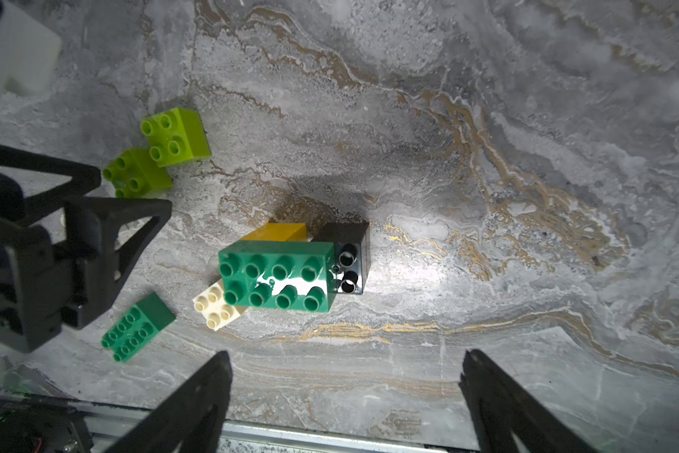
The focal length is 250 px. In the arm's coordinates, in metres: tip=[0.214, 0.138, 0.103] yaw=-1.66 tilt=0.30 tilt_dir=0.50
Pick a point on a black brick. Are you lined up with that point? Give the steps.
Black brick: pixel (350, 263)
Where the gripper would land: (373, 270)
Gap right in the picture ≈ -0.011 m
Gap up in the picture ≈ 0.016 m
Picture right, in the arm's axes = (cos(yaw), sin(yaw)) = (cos(-1.66), sin(-1.66)) = (-0.089, -0.996)
Picture up, in the arm's axes = (-sin(yaw), cos(yaw)) = (0.996, -0.089)
Move = gap right * picture right + gap up * picture up = -0.011 * (-0.089, -0.996) + 0.016 * (0.996, -0.089) = (0.017, 0.010) m
Target = tip + move = (0.214, 0.138) + (0.017, 0.010) = (0.231, 0.148) m
Length of the move = sqrt(0.017^2 + 0.010^2) = 0.01972 m
Lined up (within 0.02 m)? 0.01972 < 0.02, so yes
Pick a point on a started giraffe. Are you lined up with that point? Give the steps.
Started giraffe: pixel (276, 275)
Where the gripper would land: (373, 270)
Gap right in the picture ≈ -0.048 m
Gap up in the picture ≈ 0.015 m
Picture right, in the arm's axes = (cos(yaw), sin(yaw)) = (cos(-1.66), sin(-1.66)) = (-0.089, -0.996)
Picture up, in the arm's axes = (-sin(yaw), cos(yaw)) = (0.996, -0.089)
Move = gap right * picture right + gap up * picture up = -0.048 * (-0.089, -0.996) + 0.015 * (0.996, -0.089) = (0.019, 0.046) m
Target = tip + move = (0.214, 0.138) + (0.019, 0.046) = (0.233, 0.184) m
Length of the move = sqrt(0.019^2 + 0.046^2) = 0.050 m
Lined up (within 0.02 m)? 0.050 >= 0.02, so no
